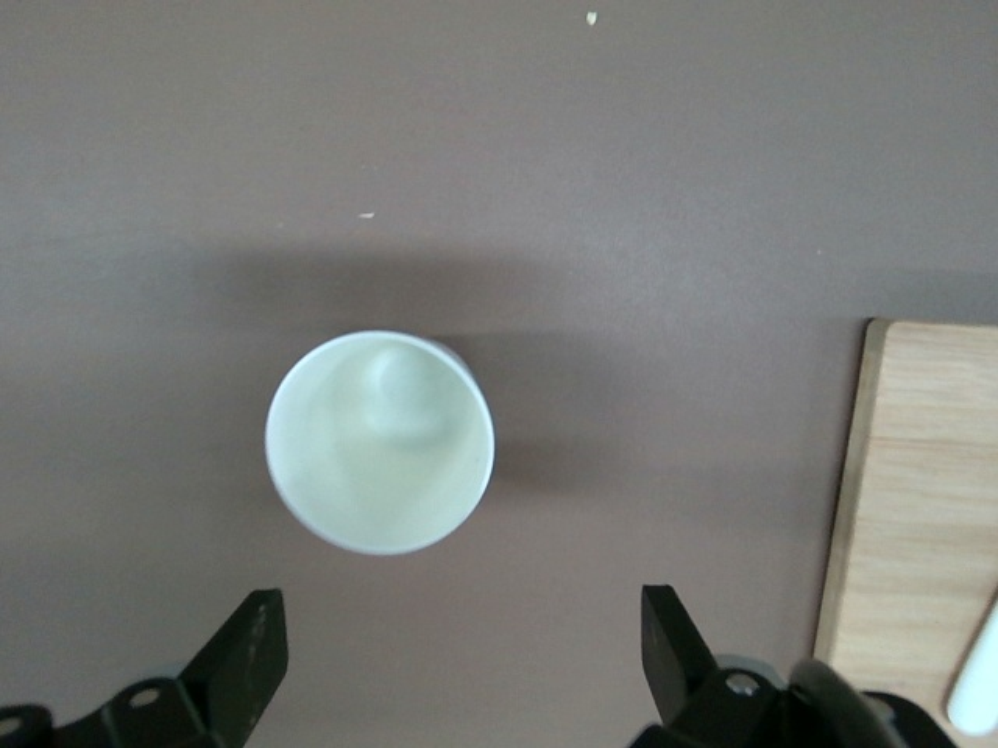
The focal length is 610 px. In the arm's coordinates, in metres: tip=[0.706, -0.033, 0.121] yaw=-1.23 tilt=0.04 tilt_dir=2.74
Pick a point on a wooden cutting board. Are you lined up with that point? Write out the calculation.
Wooden cutting board: pixel (919, 516)
Going straight down, the gripper lands at: (484, 465)
Error right in the picture ≈ 0.196 m
Error up in the picture ≈ -0.022 m
Picture right, in the arm's axes = (cos(yaw), sin(yaw)) = (cos(-1.23), sin(-1.23)) = (0.334, -0.942)
Picture up, in the arm's axes = (-sin(yaw), cos(yaw)) = (0.942, 0.334)
Move = error right × picture right + error up × picture up = 0.196 × (0.334, -0.942) + (-0.022) × (0.942, 0.334) = (0.045, -0.192) m
Target = tip + move = (0.706, -0.033) + (0.045, -0.192) = (0.751, -0.225) m
Distance to move = √(0.045² + (-0.192)²) = 0.197 m
Lined up (within 0.02 m)? 0.197 ≥ 0.02, so no
